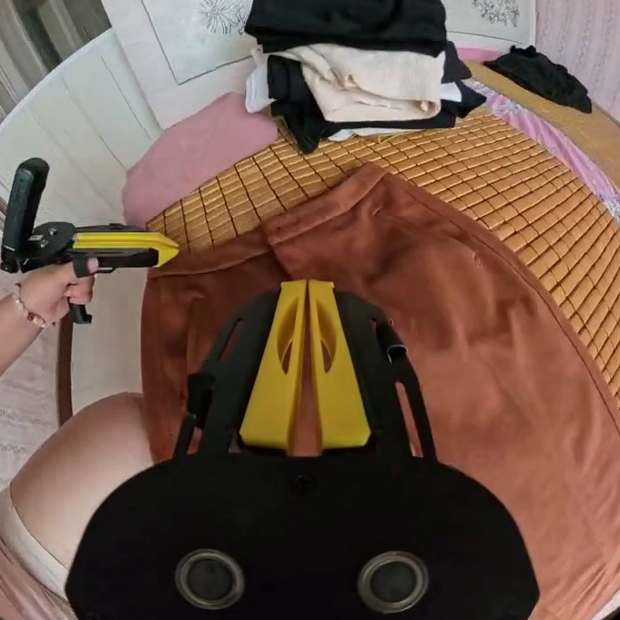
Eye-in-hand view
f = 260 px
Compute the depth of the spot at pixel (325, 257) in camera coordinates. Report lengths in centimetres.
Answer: 27.2 centimetres
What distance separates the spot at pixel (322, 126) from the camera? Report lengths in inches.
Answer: 11.9 inches
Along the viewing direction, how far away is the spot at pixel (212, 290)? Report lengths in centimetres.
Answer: 27.6 centimetres
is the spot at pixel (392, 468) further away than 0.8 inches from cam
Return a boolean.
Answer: true
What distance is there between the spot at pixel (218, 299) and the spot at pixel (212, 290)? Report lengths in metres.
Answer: 0.014 metres
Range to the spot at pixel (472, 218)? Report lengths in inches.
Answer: 10.6 inches
